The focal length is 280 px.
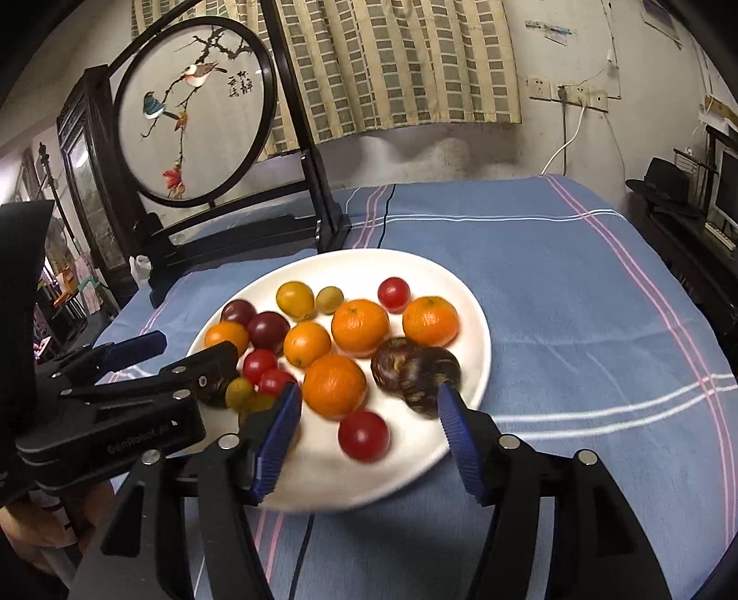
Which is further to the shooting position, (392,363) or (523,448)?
(392,363)

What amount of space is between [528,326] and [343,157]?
94.5cm

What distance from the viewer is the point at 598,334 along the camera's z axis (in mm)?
188

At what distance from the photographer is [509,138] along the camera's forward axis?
29.98 inches

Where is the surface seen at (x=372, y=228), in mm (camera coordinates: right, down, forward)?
(3, -127, 411)

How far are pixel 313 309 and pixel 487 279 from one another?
7.09 inches

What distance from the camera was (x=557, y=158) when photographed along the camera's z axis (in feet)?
2.417

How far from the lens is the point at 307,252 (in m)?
0.398

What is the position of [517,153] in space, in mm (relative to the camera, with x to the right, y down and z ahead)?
(520, -566, 791)

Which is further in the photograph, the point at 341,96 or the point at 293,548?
the point at 341,96

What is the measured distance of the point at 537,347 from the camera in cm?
20.0

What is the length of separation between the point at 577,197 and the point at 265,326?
515 millimetres

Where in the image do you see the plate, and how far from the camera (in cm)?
(471, 296), 21.4 cm

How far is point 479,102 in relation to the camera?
2.053 ft

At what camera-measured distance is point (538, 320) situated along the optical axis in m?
0.219

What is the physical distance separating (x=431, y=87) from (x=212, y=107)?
0.730 m

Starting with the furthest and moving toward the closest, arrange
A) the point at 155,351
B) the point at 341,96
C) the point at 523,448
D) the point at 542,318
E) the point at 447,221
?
the point at 341,96
the point at 447,221
the point at 542,318
the point at 155,351
the point at 523,448

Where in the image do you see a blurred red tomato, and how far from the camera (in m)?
(363, 435), 0.147 m

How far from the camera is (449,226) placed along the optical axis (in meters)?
0.373
